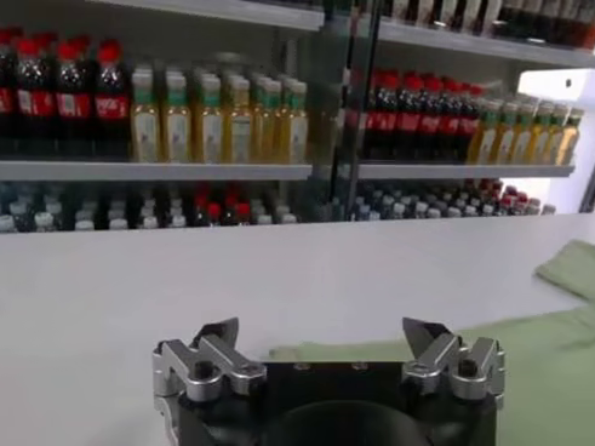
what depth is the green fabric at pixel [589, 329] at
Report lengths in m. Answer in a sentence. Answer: The distance between the lens and the green fabric at pixel [589, 329] is 0.349 m.
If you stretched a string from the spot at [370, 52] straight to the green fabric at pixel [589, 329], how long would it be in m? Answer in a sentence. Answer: The straight-line distance between the spot at [370, 52] and the green fabric at pixel [589, 329] is 0.722 m.
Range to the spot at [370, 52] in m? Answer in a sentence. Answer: Along the camera's viewing axis, the spot at [370, 52] is 0.889 m out.
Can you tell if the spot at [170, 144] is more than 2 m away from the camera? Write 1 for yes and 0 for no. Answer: 0
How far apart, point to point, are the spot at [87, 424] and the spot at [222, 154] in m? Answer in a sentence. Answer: distance from the spot at [87, 424] to the spot at [222, 154] is roughly 0.821 m
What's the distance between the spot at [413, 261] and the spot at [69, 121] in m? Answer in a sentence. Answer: A string stretched from the spot at [413, 261] to the spot at [69, 121] would measure 0.781 m.
